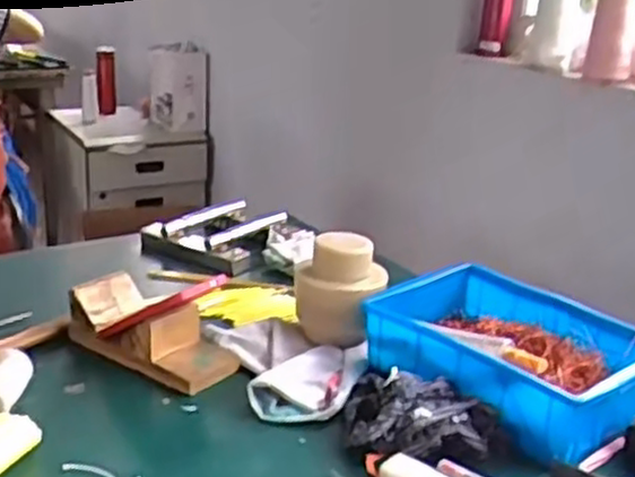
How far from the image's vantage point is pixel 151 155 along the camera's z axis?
9.007 feet

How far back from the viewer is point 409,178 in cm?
203.7

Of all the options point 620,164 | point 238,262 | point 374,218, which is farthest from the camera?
point 374,218

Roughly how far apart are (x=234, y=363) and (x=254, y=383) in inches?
3.21

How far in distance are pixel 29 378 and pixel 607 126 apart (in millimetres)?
1045

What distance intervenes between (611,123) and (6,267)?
3.454 feet

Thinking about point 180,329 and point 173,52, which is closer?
point 180,329

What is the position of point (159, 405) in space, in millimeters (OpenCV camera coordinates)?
(-169, 179, 877)

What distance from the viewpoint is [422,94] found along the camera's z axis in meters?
1.994

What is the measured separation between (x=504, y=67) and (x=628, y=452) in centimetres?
99.5

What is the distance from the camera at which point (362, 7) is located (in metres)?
2.283

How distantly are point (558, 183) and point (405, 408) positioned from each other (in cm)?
91.3

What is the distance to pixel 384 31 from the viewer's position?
2.181 metres

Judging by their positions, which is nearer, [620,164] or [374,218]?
[620,164]

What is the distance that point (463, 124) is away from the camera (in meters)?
1.808

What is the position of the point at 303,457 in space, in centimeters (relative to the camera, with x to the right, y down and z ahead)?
(-1.3, 21.0, 78.3)

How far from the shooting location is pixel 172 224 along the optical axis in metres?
1.299

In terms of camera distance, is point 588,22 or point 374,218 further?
point 374,218

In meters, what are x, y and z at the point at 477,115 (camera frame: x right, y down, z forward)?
(0.346, -0.265, 1.769)

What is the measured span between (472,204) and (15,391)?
1226 mm

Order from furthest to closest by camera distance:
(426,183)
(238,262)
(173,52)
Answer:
(173,52) → (426,183) → (238,262)

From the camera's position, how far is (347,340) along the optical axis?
984 mm

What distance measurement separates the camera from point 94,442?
78.7 centimetres
